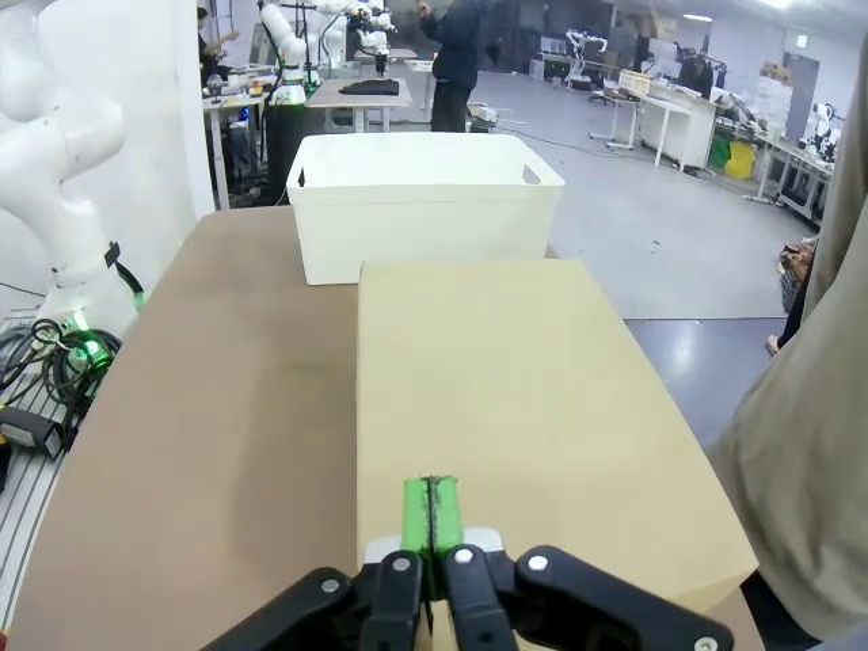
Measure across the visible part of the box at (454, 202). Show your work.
Real span ≈ 33.1 cm
Edges: (296, 212), (560, 196)
Span in the image = sqrt((560 - 296)^2 + (212 - 196)^2) = 264 px
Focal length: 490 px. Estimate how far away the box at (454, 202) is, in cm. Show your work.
Distance from the camera = focal length * real span / span in the image = 490 * 33.1 / 264 = 61.4 cm
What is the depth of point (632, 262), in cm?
286.0
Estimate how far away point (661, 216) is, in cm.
356.2
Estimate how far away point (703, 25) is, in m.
4.307
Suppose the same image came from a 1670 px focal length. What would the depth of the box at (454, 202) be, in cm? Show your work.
Distance from the camera = focal length * real span / span in the image = 1670 * 33.1 / 264 = 209.4 cm
